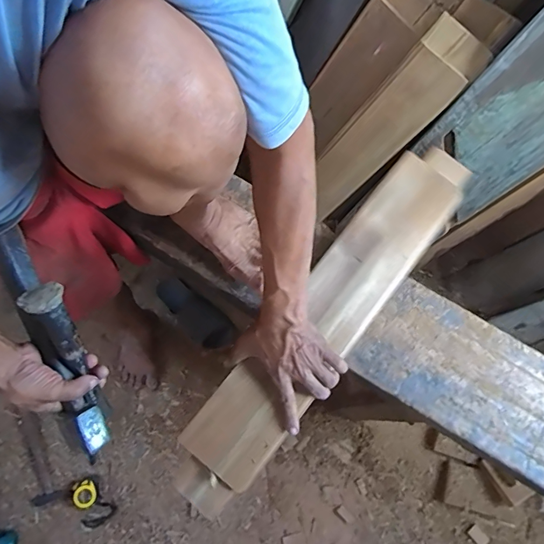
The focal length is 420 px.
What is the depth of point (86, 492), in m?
1.093
